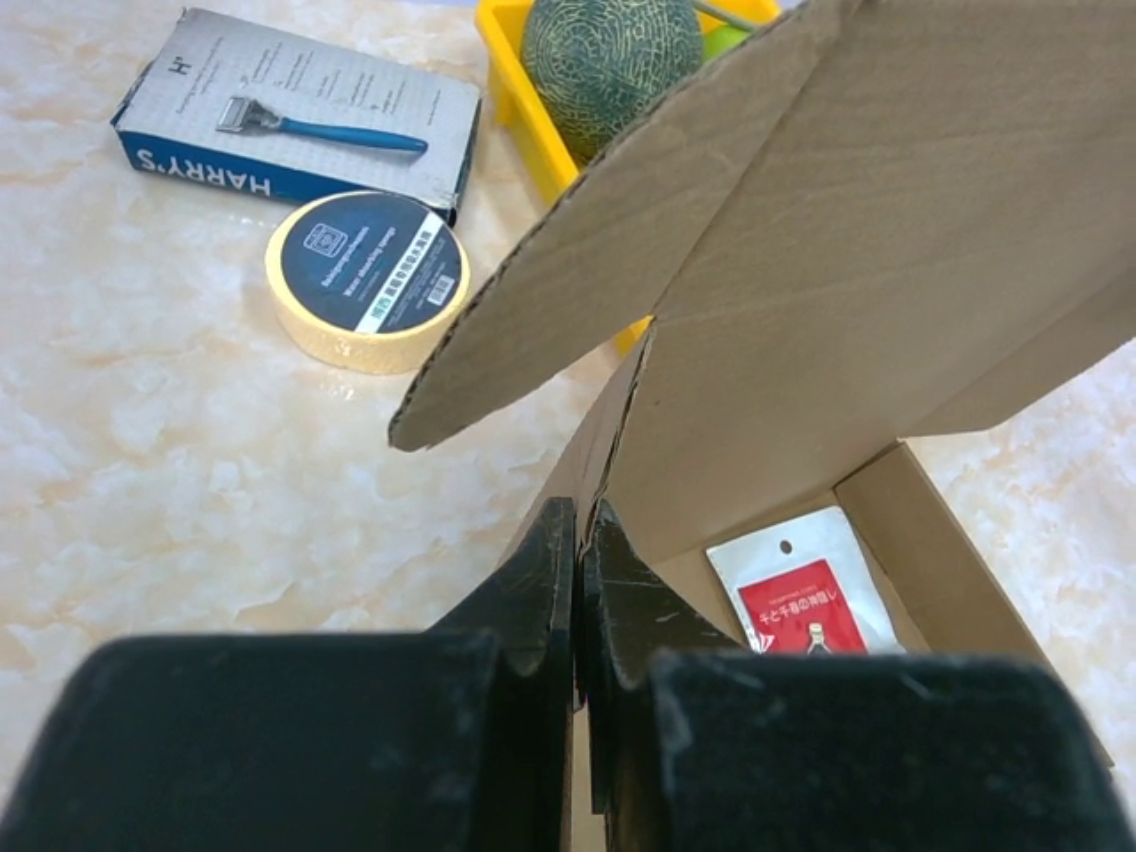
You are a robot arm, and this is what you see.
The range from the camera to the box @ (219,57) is 421 millimeters.
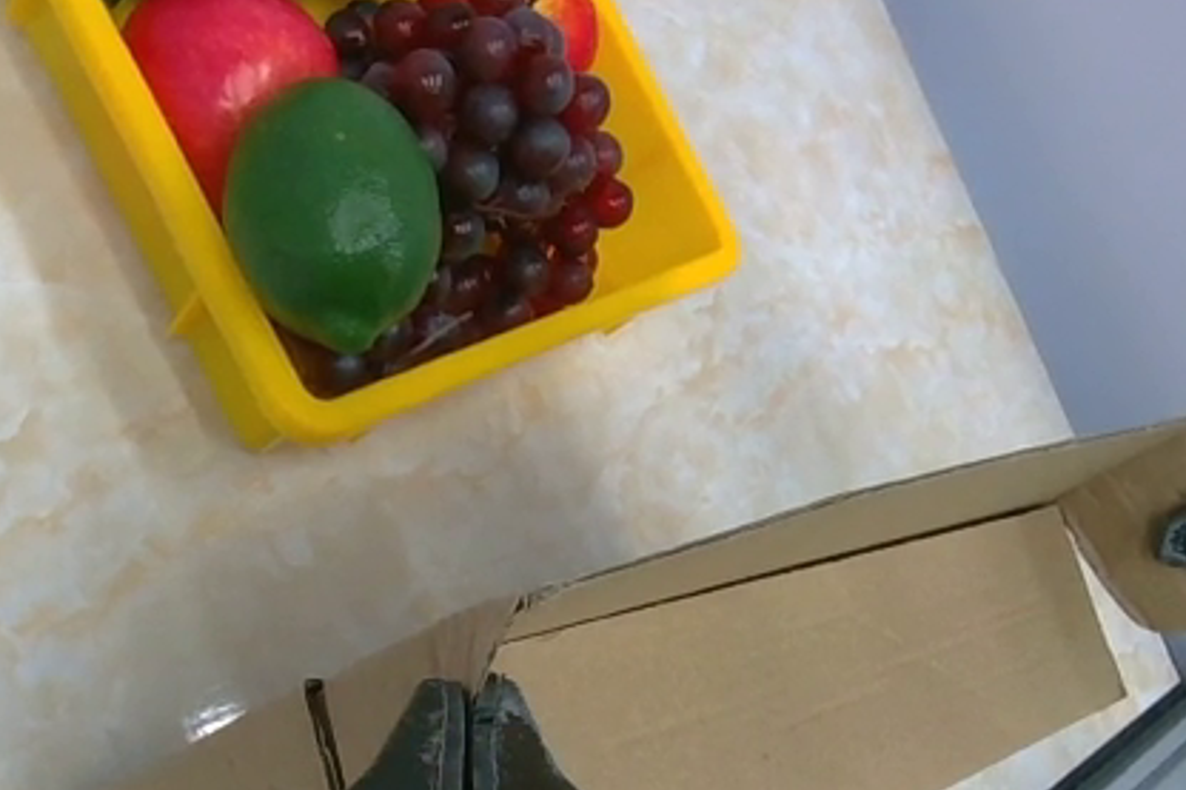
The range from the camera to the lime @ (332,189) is 320 millimeters.
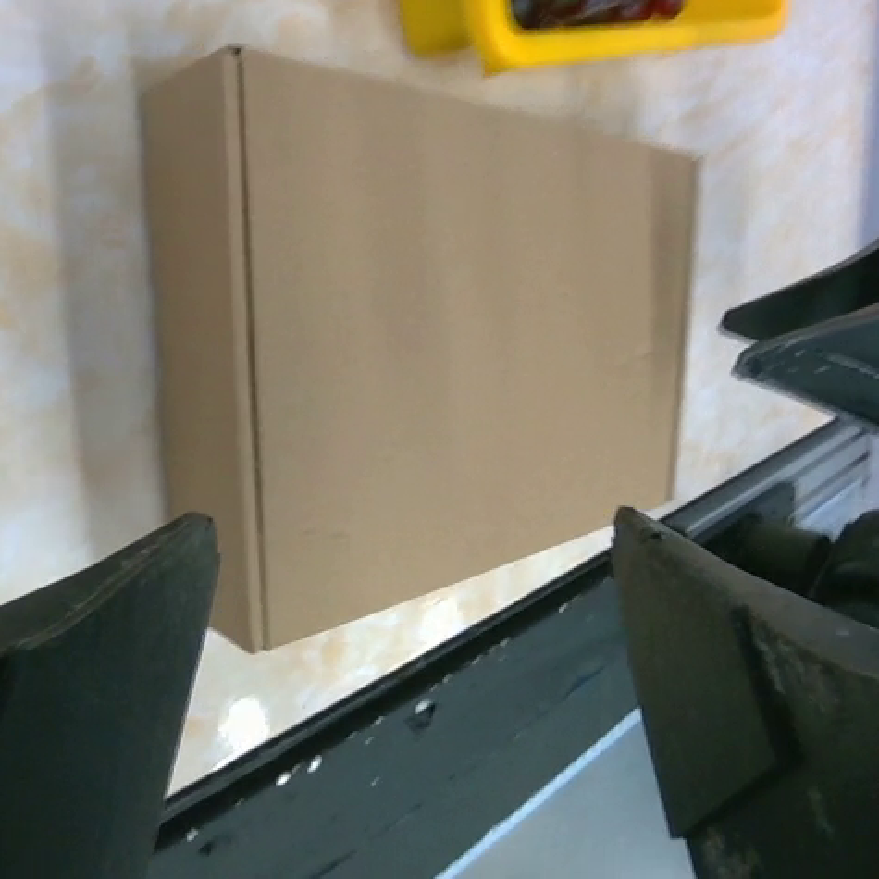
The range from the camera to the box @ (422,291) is 255 millimeters.
